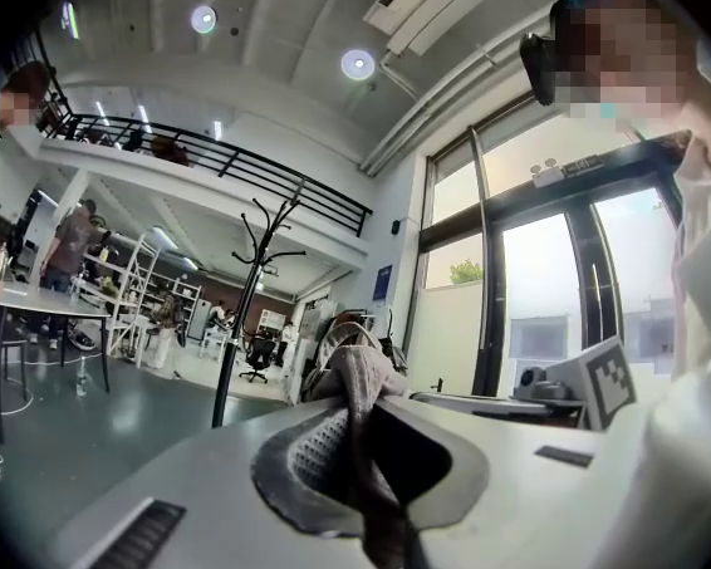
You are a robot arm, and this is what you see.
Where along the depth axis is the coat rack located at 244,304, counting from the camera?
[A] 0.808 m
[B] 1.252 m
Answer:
[A] 0.808 m
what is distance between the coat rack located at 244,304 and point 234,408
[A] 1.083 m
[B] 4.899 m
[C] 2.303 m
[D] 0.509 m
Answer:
[C] 2.303 m
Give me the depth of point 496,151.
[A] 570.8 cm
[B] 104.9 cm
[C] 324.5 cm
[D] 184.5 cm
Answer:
[D] 184.5 cm
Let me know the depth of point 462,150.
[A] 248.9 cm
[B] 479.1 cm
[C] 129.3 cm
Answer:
[A] 248.9 cm
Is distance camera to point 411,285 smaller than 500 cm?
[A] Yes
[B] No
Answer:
[A] Yes
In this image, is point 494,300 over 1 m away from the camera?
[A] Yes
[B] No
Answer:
[A] Yes
